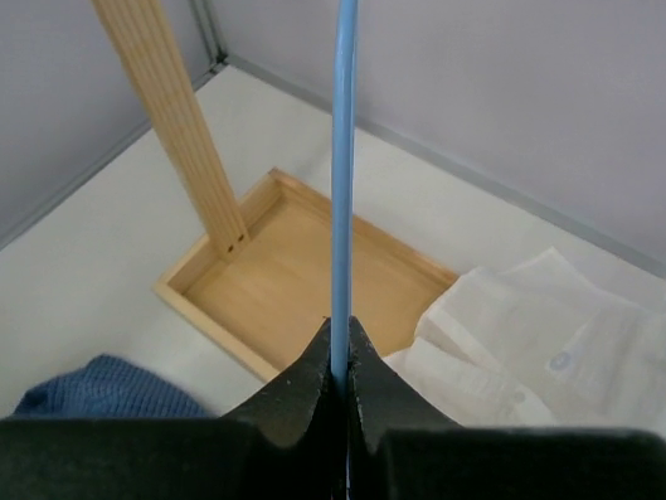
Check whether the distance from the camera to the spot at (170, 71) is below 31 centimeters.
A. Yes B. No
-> B
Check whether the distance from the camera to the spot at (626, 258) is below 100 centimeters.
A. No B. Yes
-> B
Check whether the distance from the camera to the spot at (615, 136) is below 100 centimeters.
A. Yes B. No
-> A
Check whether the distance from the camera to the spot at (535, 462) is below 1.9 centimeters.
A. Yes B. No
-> B
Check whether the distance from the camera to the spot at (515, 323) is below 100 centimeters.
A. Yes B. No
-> A
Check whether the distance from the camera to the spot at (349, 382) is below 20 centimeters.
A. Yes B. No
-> A
